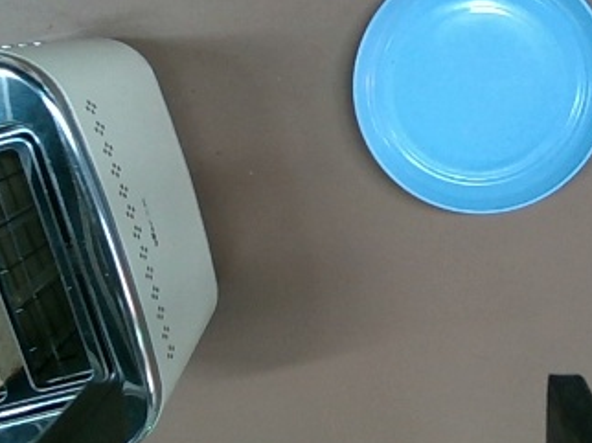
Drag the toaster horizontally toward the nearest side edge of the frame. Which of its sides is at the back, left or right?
right
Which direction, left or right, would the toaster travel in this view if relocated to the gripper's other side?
right
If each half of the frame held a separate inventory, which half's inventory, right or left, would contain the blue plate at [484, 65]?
right
